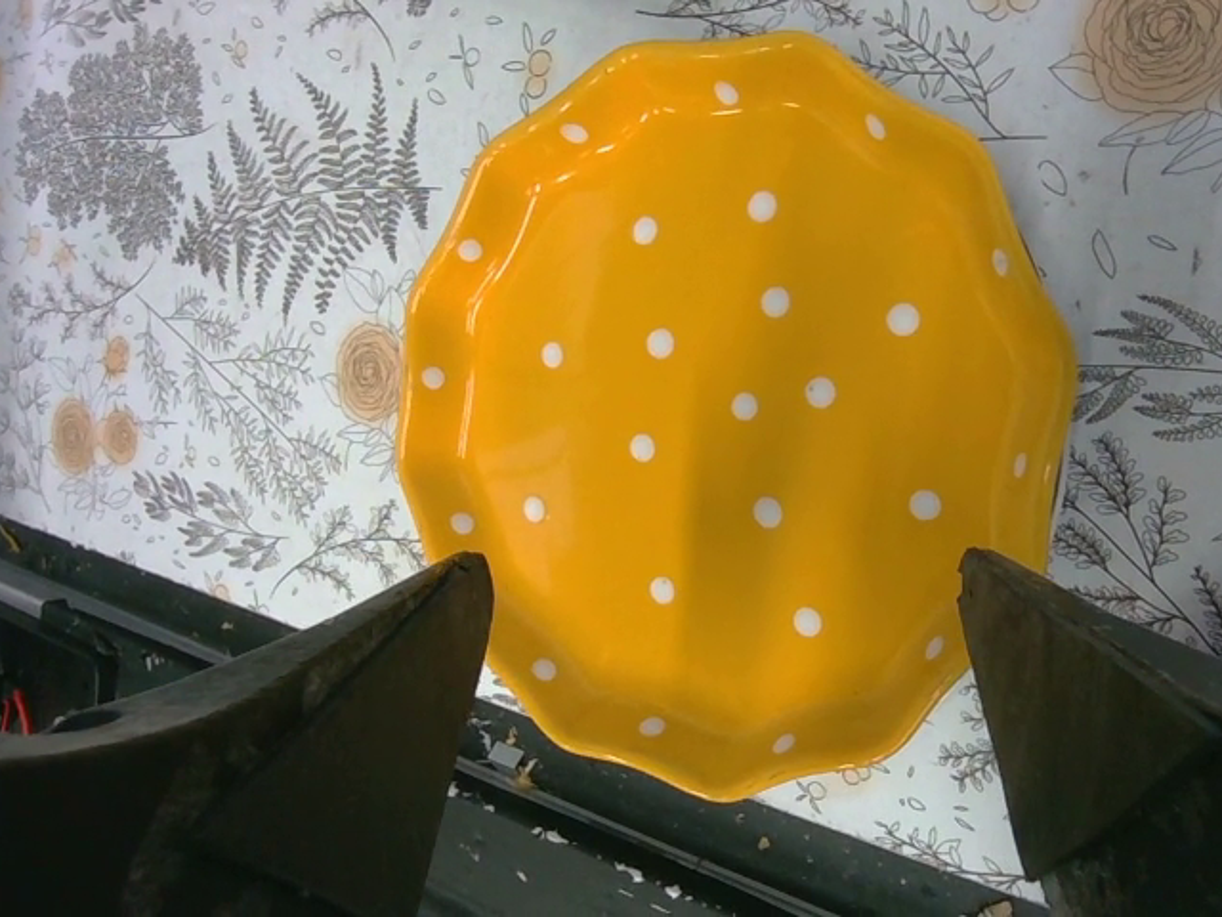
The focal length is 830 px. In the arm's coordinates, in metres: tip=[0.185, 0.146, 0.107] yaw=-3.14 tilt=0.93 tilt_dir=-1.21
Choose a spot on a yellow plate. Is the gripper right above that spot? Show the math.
Yellow plate: pixel (739, 348)
Going straight down, the gripper lands at: (842, 532)
Error right in the picture ~ -0.028 m
Error up in the picture ~ 0.049 m
Picture right, in the arm's axes = (cos(yaw), sin(yaw)) = (cos(-3.14), sin(-3.14)) = (-1.000, -0.002)
Picture up, in the arm's axes = (-sin(yaw), cos(yaw)) = (0.002, -1.000)
Move = error right * picture right + error up * picture up = -0.028 * (-1.000, -0.002) + 0.049 * (0.002, -1.000) = (0.028, -0.049) m
Target = tip + move = (0.185, 0.146) + (0.028, -0.049) = (0.213, 0.097) m
Length of the move = sqrt(0.028**2 + (-0.049)**2) = 0.056 m
Lined up (within 0.02 m)? 0.056 >= 0.02, so no
